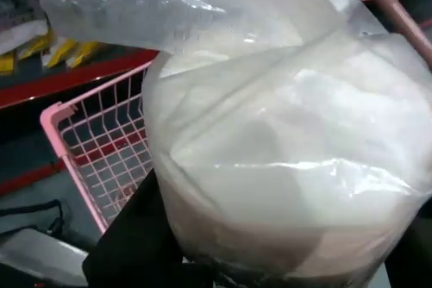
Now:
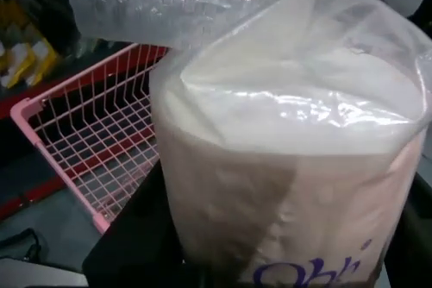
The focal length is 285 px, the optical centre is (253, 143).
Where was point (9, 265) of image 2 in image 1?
[32, 236]
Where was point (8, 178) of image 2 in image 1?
[42, 144]
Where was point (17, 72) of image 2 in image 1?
[59, 52]
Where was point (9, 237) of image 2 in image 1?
[38, 201]
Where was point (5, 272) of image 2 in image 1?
[29, 242]
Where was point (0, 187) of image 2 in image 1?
[34, 152]
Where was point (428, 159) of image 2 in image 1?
out of view
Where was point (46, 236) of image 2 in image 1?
[71, 206]
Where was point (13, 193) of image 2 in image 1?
[45, 160]
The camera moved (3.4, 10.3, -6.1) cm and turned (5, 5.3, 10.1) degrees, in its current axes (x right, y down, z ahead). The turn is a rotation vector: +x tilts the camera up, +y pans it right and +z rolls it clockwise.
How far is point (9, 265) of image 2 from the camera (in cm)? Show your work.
Match in image 1: (32, 236)
Lens distortion: small
Without the rotation = (32, 236) rotated by (-5, -5.3, -10.1) degrees = (1, 318)
Shift in y = 318 - 265 = 53 px
Pixels from centre = 318 - 143 = 175 px
Depth = (focal length × move down - pixels from centre × move ahead) / shift = (285 × 10.3 - 175 × (-6.1)) / 53 = (2935.5 - (-1067.5)) / 53 = 4003 / 53 = 75.5 cm
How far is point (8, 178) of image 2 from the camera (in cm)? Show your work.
Match in image 1: (42, 144)
Lens distortion: small
Without the rotation = (42, 144) rotated by (-5, -5.3, -10.1) degrees = (2, 213)
Shift in y = 213 - 178 = 35 px
Pixels from centre = 213 - 143 = 70 px
Depth = (focal length × move down - pixels from centre × move ahead) / shift = (285 × 10.3 - 70 × (-6.1)) / 35 = (2935.5 - (-427)) / 35 = 3362.5 / 35 = 96.1 cm
